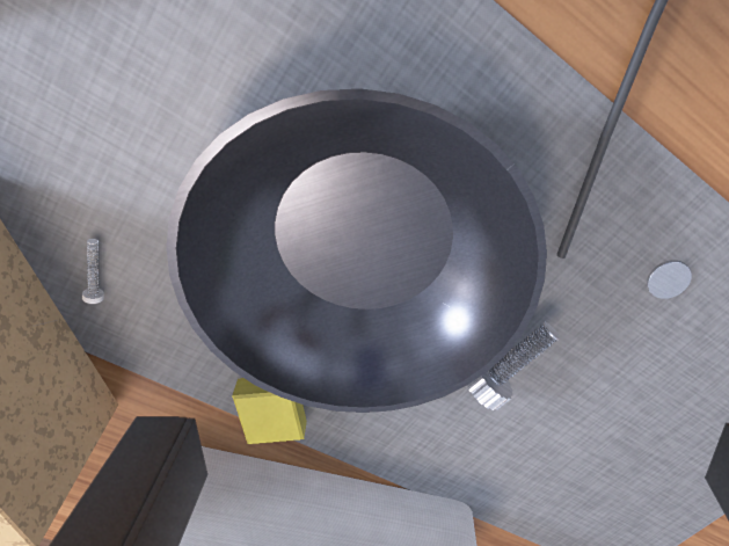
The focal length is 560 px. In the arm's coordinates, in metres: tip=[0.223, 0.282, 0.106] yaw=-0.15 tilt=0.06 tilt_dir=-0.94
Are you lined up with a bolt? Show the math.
Bolt: pixel (496, 379)
Spot straight below the gripper: (426, 191)
Offset right in the image ≈ 0.033 m
Offset up in the image ≈ -0.085 m
Image right, in the arm's axes = (cos(yaw), sin(yaw)) = (cos(-0.15), sin(-0.15)) = (0.989, -0.149)
Image up, in the arm's axes = (-sin(yaw), cos(yaw)) = (0.149, 0.989)
Move = offset right * image right + offset up * image up = 0.033 * (0.989, -0.149) + (-0.085) * (0.149, 0.989) = (0.020, -0.089) m
Target = tip + move = (0.223, 0.282) + (0.020, -0.089) = (0.243, 0.193) m
Length of the move = sqrt(0.020^2 + (-0.089)^2) = 0.091 m
Lined up (within 0.02 m)? 0.091 >= 0.02, so no
